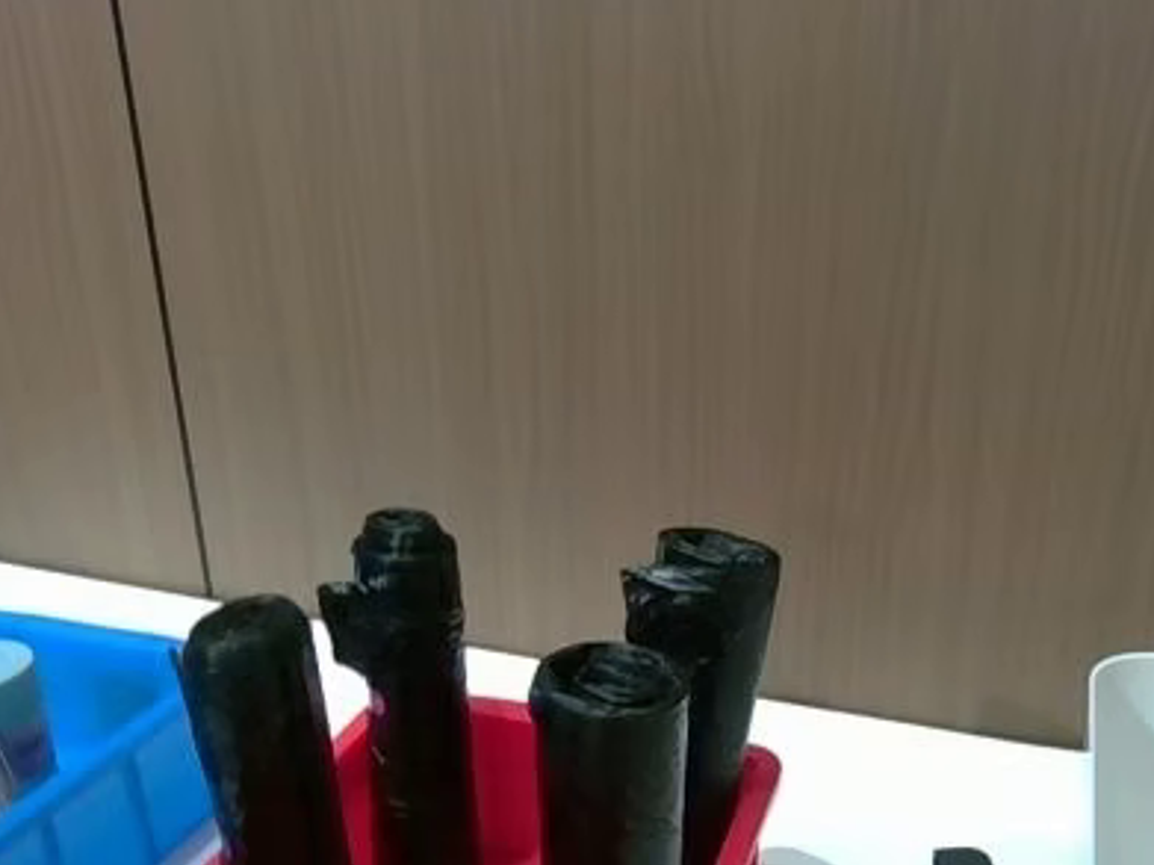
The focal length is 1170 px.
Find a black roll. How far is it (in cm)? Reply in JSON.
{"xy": [249, 674], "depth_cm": 34.6}
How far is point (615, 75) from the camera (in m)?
0.552
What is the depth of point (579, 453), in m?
0.630
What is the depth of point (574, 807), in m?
0.331
